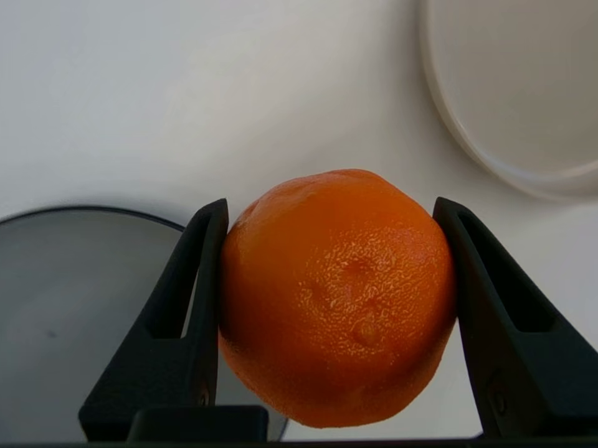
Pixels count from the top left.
The spot at pixel (265, 66) sits 0.22 meters from the camera.
The spot at pixel (568, 272) sits 0.28 meters from the camera.
The spot at pixel (242, 420) sits 0.06 meters from the camera.
The spot at pixel (517, 249) sits 0.27 meters from the camera.
The spot at pixel (438, 397) sits 0.29 meters from the camera.
The spot at pixel (443, 301) sits 0.10 meters from the camera.
The camera is separated from the spot at pixel (236, 300) by 0.10 meters.
